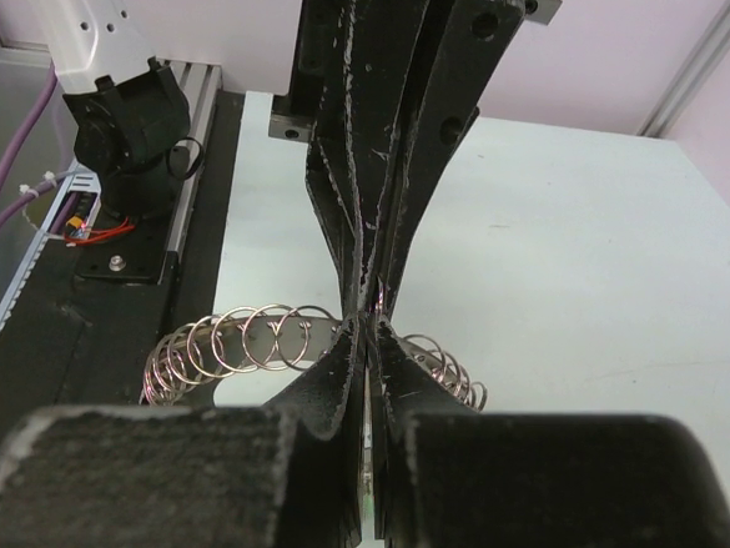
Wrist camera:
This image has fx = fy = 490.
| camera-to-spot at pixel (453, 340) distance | 465 mm |
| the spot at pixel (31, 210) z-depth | 483 mm |
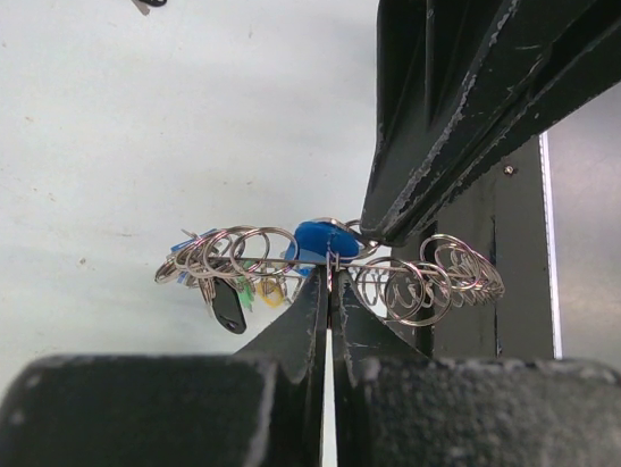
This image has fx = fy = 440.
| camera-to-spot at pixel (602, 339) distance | 410 mm |
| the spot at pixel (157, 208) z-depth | 379 mm |
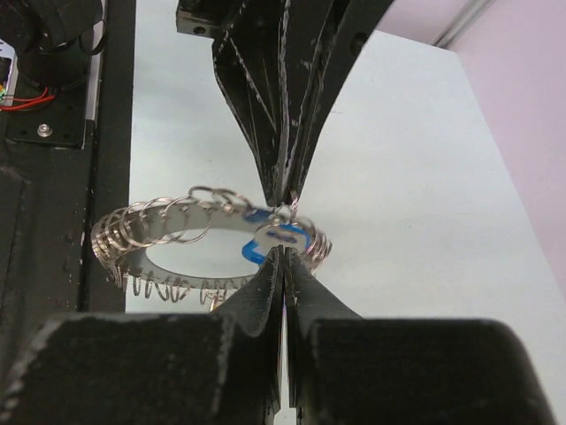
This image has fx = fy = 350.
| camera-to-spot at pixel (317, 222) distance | 479 mm |
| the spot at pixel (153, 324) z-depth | 35 mm |
